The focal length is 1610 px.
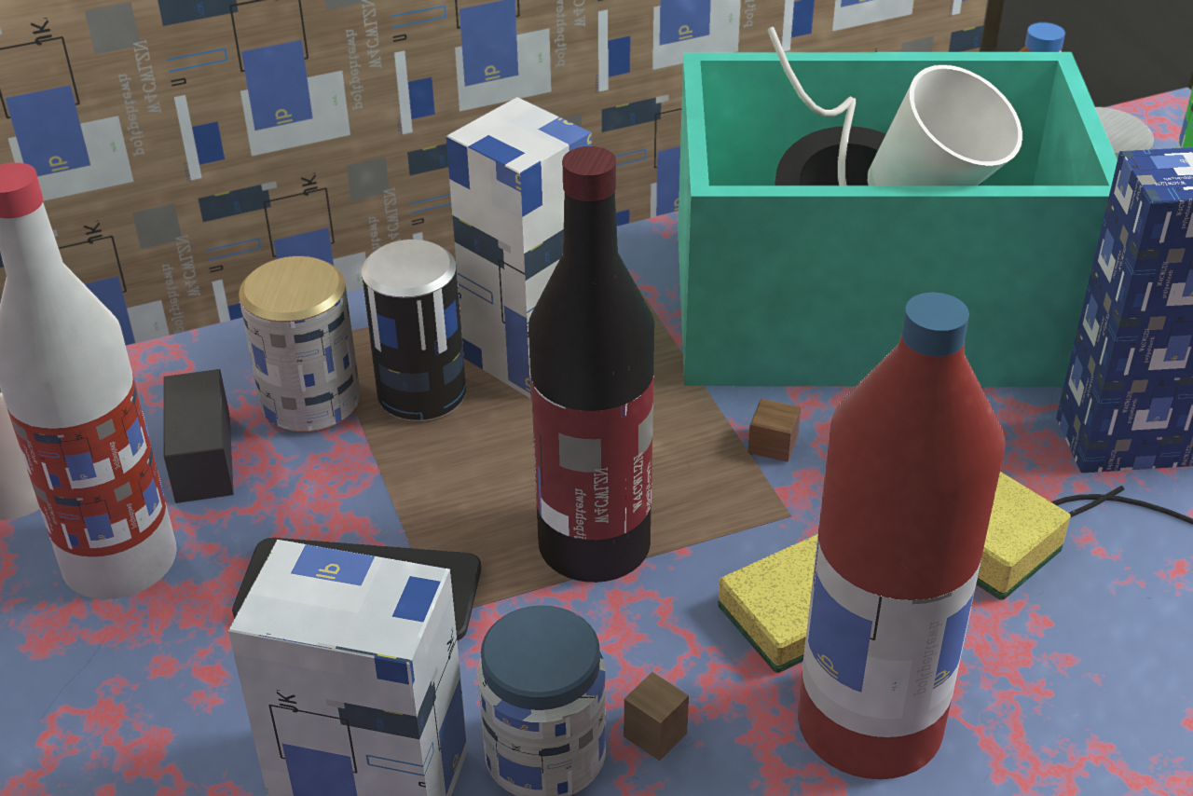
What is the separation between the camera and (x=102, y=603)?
1.05 meters

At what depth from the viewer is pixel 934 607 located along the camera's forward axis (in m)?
0.84

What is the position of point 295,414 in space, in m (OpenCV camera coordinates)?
(-0.216, 0.012, 1.156)

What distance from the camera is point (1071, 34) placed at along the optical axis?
3.04m

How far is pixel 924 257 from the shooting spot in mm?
1128

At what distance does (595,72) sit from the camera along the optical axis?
1.68 m

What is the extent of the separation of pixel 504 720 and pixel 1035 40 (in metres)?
0.77

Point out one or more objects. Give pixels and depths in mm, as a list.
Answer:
- can (300, 343): 1114 mm

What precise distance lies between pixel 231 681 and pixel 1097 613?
1.809ft

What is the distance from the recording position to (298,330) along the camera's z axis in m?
1.11

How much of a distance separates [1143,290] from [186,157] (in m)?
0.93

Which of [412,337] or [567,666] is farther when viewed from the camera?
[412,337]

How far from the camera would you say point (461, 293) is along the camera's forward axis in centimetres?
119.0

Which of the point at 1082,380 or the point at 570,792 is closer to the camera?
the point at 570,792

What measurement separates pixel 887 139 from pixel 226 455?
1.675 feet

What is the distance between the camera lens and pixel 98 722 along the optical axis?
38.36 inches

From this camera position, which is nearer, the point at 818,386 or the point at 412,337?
the point at 412,337

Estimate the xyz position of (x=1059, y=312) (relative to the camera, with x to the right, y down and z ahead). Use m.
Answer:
(0.333, -0.061, 1.158)
